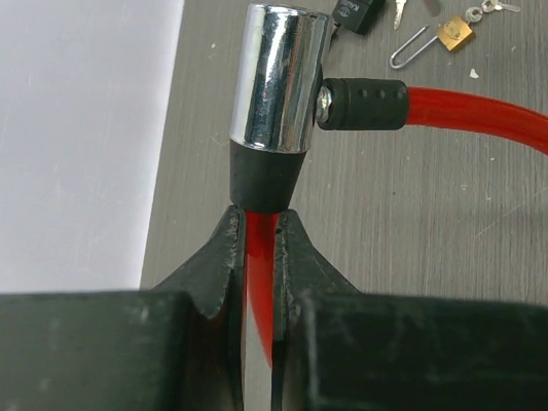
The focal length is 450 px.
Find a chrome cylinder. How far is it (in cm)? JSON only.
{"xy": [286, 43], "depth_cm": 11.8}
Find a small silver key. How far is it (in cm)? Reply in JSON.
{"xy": [491, 5], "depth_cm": 40.7}
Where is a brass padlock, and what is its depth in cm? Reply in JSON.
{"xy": [454, 33], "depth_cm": 41.5}
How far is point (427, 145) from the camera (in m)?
0.426
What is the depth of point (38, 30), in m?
0.654
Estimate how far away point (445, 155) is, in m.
0.411
